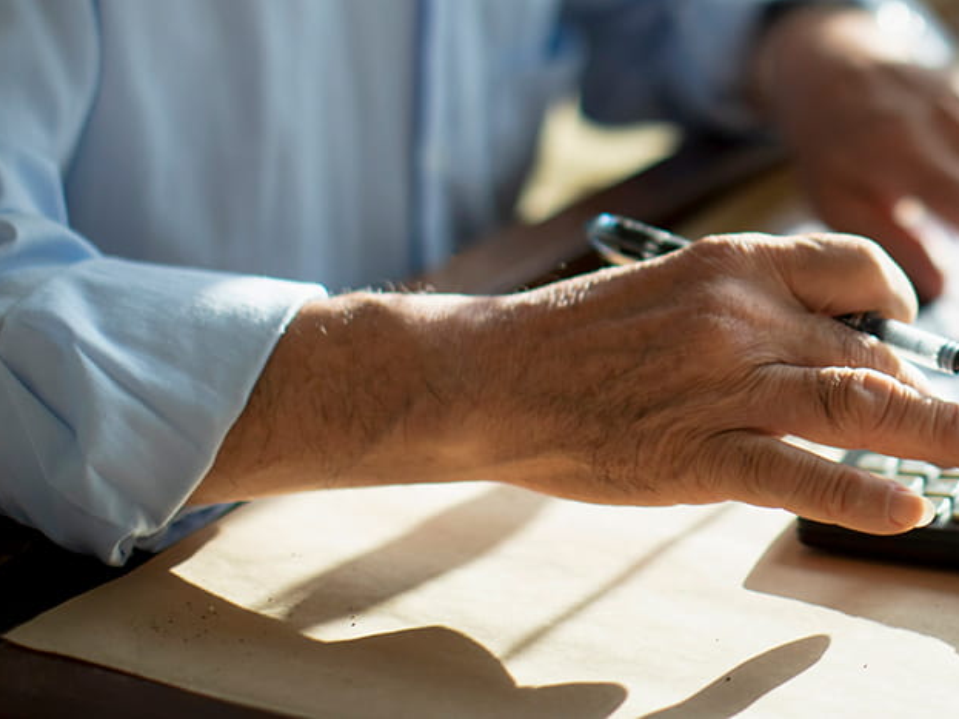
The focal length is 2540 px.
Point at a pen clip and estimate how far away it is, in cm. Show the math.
Position in the image: (630, 239)
Endpoints: (584, 231), (690, 244)
Span in pixels = √((690 - 584)² + (244 - 231)²) = 107 px
Physical span ≈ 3.0 cm
Depth = focal length · physical span / span in pixels = 2540 · 3.0 / 107 = 71.2 cm
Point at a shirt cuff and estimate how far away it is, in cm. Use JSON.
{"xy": [110, 397], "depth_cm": 62.3}
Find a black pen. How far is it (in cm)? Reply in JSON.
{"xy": [888, 330], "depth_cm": 65.7}
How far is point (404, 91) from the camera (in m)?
0.94
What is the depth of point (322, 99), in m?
0.91
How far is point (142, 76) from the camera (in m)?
0.80
